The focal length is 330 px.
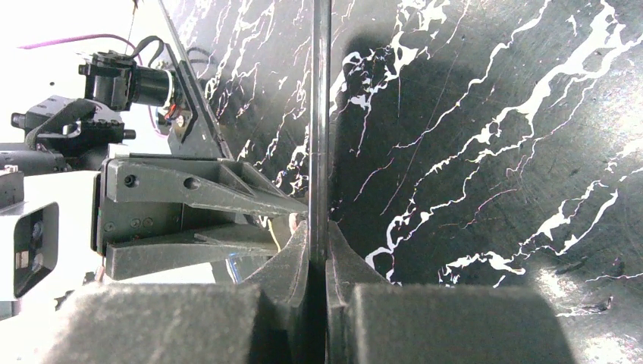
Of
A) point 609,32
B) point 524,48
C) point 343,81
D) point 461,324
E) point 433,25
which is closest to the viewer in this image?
point 461,324

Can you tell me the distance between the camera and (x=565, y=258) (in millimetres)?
182

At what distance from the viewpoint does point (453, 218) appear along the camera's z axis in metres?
0.23

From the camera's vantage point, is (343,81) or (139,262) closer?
(139,262)

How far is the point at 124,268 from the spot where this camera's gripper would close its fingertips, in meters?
0.12

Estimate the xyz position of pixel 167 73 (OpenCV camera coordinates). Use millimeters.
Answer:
(-258, -188, 547)

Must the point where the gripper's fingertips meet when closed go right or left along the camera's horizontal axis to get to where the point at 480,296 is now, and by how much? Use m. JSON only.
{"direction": "right", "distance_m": 0.024}

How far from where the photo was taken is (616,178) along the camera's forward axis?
0.17m

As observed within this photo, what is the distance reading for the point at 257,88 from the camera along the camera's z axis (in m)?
0.39

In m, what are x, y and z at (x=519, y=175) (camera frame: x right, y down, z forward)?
(0.119, -0.006, 0.198)

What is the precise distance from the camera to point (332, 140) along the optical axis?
308 millimetres

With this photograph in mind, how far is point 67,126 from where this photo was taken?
0.27 m

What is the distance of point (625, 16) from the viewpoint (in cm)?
16.3

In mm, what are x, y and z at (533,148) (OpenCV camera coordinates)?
(124, -22, 192)

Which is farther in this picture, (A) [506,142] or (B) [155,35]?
(B) [155,35]

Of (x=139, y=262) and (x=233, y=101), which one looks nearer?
(x=139, y=262)

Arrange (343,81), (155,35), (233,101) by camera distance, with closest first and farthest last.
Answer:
(343,81), (233,101), (155,35)

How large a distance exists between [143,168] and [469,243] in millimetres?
210

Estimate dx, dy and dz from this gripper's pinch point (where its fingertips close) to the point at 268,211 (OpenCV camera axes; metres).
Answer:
(-0.027, 0.000, 0.064)

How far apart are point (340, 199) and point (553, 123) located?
170 millimetres

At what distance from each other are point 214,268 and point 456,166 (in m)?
0.38

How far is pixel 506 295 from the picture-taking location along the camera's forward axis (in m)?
0.03

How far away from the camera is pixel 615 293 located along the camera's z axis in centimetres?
16.7

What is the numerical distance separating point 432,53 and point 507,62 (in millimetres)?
53

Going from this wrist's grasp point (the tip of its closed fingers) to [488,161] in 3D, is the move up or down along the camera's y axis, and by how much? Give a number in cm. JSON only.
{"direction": "up", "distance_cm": 3.3}

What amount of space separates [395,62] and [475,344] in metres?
0.26

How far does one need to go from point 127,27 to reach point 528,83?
0.86m
